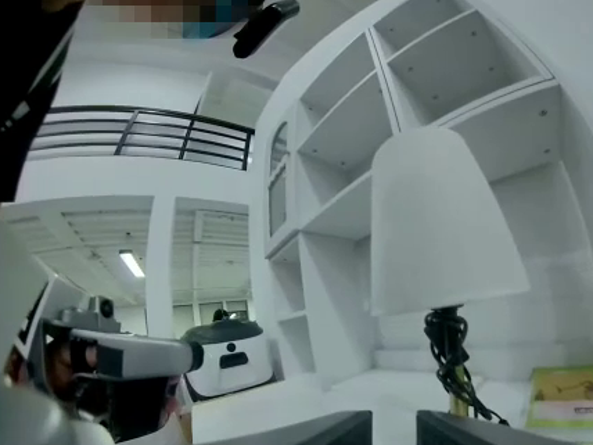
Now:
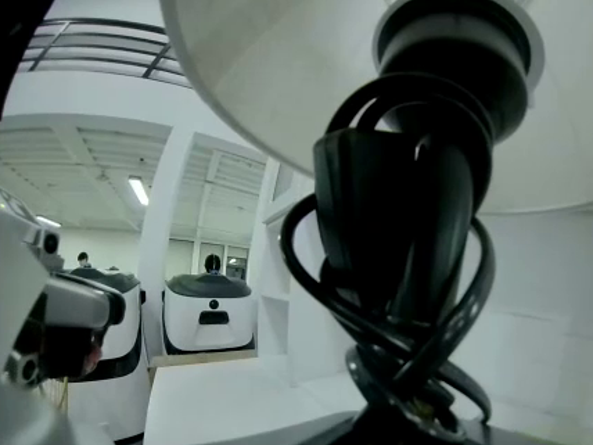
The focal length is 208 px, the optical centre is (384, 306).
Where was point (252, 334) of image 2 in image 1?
[274, 367]
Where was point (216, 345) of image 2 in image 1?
[241, 385]
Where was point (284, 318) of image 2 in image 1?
[304, 335]
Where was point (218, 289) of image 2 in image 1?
[231, 332]
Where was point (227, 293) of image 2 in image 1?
[241, 334]
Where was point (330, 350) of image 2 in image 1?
[354, 351]
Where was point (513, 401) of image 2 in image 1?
[524, 342]
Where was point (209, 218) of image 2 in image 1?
[203, 278]
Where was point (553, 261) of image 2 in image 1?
[516, 217]
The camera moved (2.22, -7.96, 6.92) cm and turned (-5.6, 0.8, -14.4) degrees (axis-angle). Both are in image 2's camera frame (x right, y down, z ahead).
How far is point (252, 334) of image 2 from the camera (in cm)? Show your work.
Match in image 1: (274, 367)
Lens distortion: too large to triangulate
Estimated depth ≈ 118.3 cm
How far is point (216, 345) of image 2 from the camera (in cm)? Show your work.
Match in image 1: (241, 385)
Lens distortion: too large to triangulate
Estimated depth ≈ 96.7 cm
